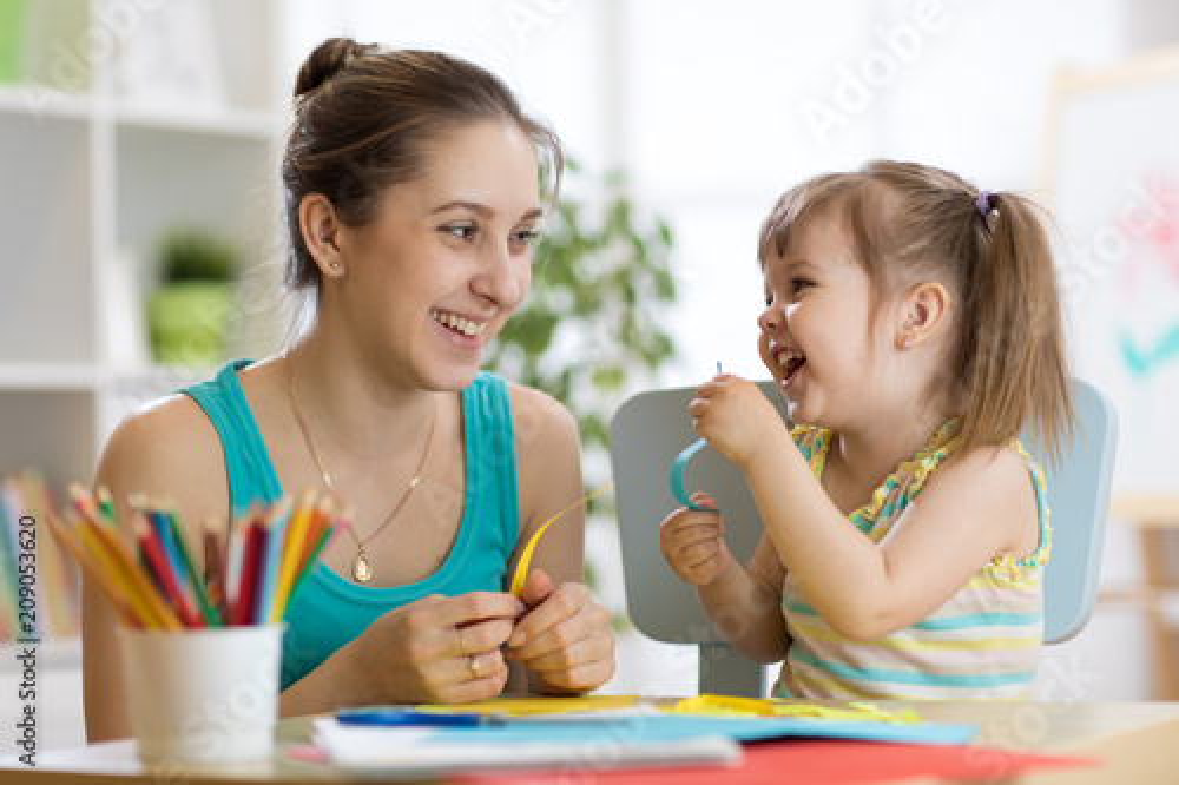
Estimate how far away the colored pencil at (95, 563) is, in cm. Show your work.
Edges: (55, 513), (147, 628)
Real size across the view ≈ 8.2 cm
Apparent size = √((147 − 55)² + (628 − 513)²) = 147 px
Focal length ≈ 3010 px
Distance from the camera = focal length × real size ÷ apparent size = 3010 × 8.2 ÷ 147 = 167.9 cm
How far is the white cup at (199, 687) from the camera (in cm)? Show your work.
Edges: (127, 696), (278, 696)
Real size across the view ≈ 8.4 cm
Apparent size = 278 − 127 = 151 px
Distance from the camera = focal length × real size ÷ apparent size = 3010 × 8.4 ÷ 151 = 167.4 cm
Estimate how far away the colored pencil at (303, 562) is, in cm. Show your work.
Edges: (341, 515), (270, 621)
Real size across the view ≈ 7.3 cm
Apparent size = √((341 − 270)² + (621 − 515)²) = 128 px
Distance from the camera = focal length × real size ÷ apparent size = 3010 × 7.3 ÷ 128 = 171.7 cm
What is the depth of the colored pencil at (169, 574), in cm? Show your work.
Edges: (136, 517), (196, 627)
Real size across the view ≈ 6.9 cm
Apparent size = √((196 − 136)² + (627 − 517)²) = 125 px
Distance from the camera = focal length × real size ÷ apparent size = 3010 × 6.9 ÷ 125 = 166.2 cm
